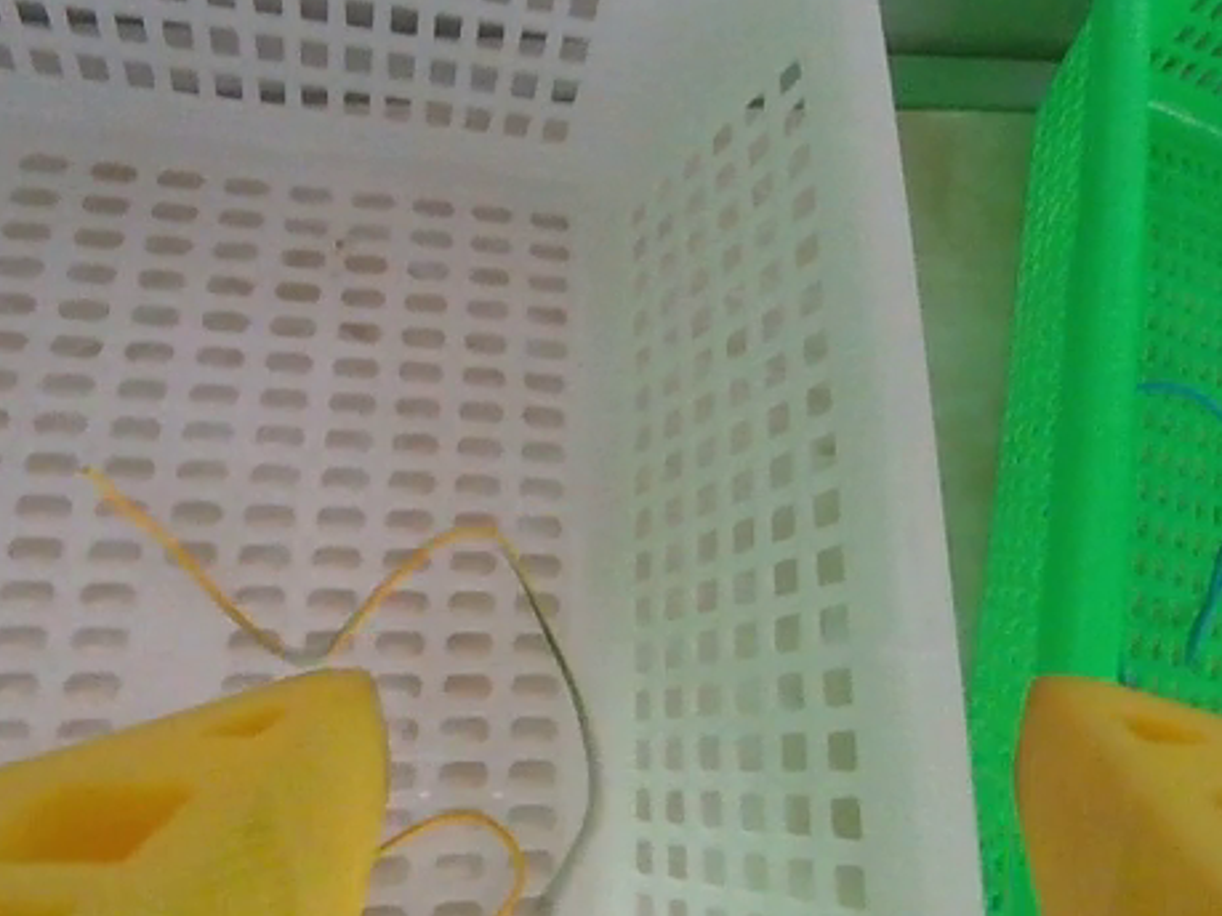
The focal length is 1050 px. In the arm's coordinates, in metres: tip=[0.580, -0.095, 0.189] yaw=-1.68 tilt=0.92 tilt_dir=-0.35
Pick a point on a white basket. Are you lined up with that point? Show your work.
White basket: pixel (765, 496)
Going straight down, the gripper lands at: (478, 780)
Offset right in the picture ≈ 0.042 m
Offset up in the picture ≈ 0.051 m
Picture right, in the arm's axes = (cos(yaw), sin(yaw)) = (cos(-1.68), sin(-1.68)) = (-0.109, -0.994)
Picture up, in the arm's axes = (-sin(yaw), cos(yaw)) = (0.994, -0.109)
Move = offset right * picture right + offset up * picture up = 0.042 * (-0.109, -0.994) + 0.051 * (0.994, -0.109) = (0.046, -0.047) m
Goal = tip + move = (0.580, -0.095) + (0.046, -0.047) = (0.626, -0.142) m
Length of the move = sqrt(0.046^2 + (-0.047)^2) = 0.066 m
Lined up (within 0.02 m)? 0.066 >= 0.02, so no
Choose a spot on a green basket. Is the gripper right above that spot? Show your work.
Green basket: pixel (1071, 440)
Going straight down, the gripper lands at: (478, 780)
Offset right in the picture ≈ 0.100 m
Offset up in the picture ≈ 0.062 m
Picture right, in the arm's axes = (cos(yaw), sin(yaw)) = (cos(-1.68), sin(-1.68)) = (-0.109, -0.994)
Picture up, in the arm's axes = (-sin(yaw), cos(yaw)) = (0.994, -0.109)
Move = offset right * picture right + offset up * picture up = 0.100 * (-0.109, -0.994) + 0.062 * (0.994, -0.109) = (0.051, -0.106) m
Goal = tip + move = (0.580, -0.095) + (0.051, -0.106) = (0.631, -0.201) m
Length of the move = sqrt(0.051^2 + (-0.106)^2) = 0.118 m
Lined up (within 0.02 m)? 0.118 >= 0.02, so no
